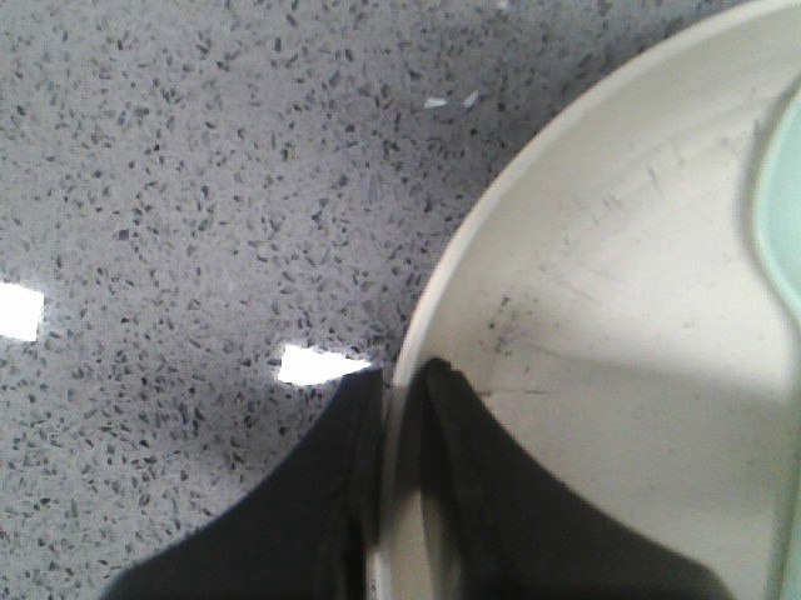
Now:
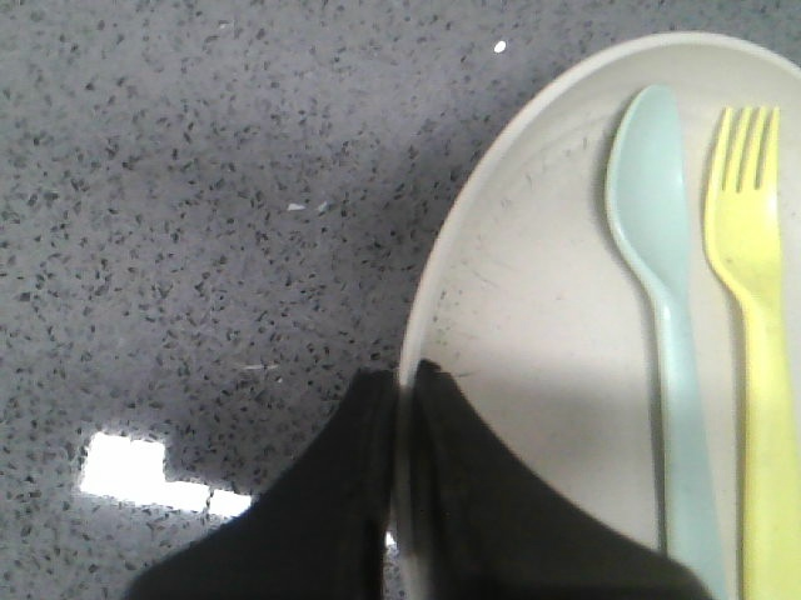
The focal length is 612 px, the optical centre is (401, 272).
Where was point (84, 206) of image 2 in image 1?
[178, 122]
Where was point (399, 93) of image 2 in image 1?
out of view
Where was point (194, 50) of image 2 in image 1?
out of view
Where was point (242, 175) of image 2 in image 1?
[362, 65]
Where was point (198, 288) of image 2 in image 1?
[315, 218]
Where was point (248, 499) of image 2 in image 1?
hidden
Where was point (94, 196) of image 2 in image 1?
[189, 108]
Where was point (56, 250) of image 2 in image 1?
[152, 178]
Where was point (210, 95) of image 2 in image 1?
out of view
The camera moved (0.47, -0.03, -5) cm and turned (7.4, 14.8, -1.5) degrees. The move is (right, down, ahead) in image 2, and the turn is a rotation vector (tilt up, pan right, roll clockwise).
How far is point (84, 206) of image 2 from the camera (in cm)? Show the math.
Match in image 1: (178, 122)
Lens distortion: small
Without the rotation = (178, 122) rotated by (-7.4, -14.8, 1.5) degrees = (-12, 180)
Parallax in x = -12 - 84 = -96 px
Pixels from centre = -12 - 401 = -413 px
Depth = (focal length × move right - pixels from centre × move ahead) / parallax = (612 × 0.47 - (-413) × (-5)) / (-96) = (287.64 - 2065) / (-96) = -1777.36 / (-96) = 18.5 cm
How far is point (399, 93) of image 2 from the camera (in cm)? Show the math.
Match in image 1: out of view, so can't triangulate
Depth ≈ 20.2 cm
